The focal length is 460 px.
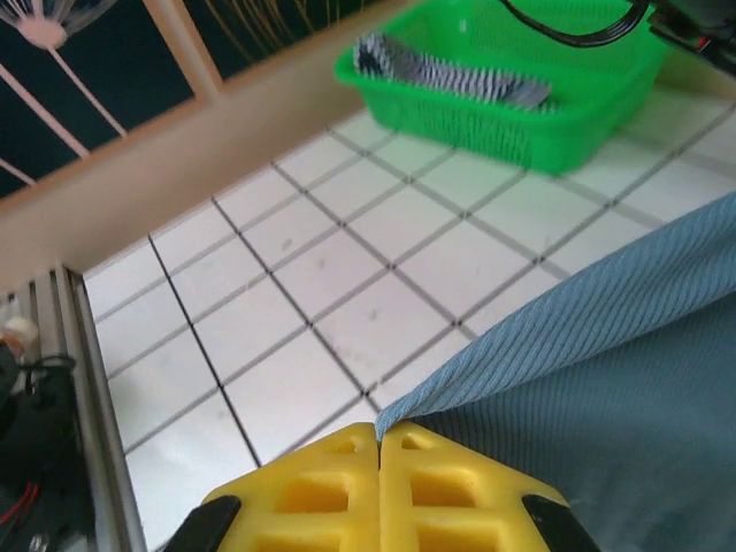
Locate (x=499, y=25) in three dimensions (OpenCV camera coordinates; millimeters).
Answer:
(189, -364, 643)

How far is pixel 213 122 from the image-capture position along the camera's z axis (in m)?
0.65

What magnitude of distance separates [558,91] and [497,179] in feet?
0.59

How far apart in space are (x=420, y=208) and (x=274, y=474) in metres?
0.46

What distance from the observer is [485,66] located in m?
0.68

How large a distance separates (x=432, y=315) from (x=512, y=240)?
11.4 centimetres

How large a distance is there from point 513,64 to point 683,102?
9.10 inches

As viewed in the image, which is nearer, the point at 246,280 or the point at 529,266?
the point at 529,266

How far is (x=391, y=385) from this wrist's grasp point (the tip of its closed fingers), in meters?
0.28

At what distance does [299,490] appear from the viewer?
0.07 meters

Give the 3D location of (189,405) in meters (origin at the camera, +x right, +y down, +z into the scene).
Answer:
(-0.163, 0.114, 0.414)

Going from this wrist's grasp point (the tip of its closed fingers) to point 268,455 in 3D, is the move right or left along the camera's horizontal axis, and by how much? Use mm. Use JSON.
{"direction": "left", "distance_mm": 81}

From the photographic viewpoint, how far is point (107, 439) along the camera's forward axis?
1.345 feet

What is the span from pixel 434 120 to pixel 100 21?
0.40 m

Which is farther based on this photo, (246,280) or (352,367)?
(246,280)

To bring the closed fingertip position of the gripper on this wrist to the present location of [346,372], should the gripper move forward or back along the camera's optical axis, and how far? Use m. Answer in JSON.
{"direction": "forward", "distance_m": 0.300}

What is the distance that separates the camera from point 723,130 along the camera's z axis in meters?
0.46

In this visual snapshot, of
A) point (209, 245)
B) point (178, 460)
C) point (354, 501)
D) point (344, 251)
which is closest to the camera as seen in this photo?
point (354, 501)

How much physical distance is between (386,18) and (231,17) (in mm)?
249

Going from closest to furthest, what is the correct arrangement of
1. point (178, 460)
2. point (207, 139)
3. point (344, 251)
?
point (178, 460) → point (344, 251) → point (207, 139)

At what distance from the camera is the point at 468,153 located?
21.74 inches

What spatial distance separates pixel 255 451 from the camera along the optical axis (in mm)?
366

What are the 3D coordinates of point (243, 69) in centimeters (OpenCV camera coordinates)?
(-17.4, -29.5, 63.1)

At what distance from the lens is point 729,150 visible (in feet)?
1.46

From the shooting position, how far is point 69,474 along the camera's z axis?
38.3 cm

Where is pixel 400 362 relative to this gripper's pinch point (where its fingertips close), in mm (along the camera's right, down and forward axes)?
(26, 35, 292)
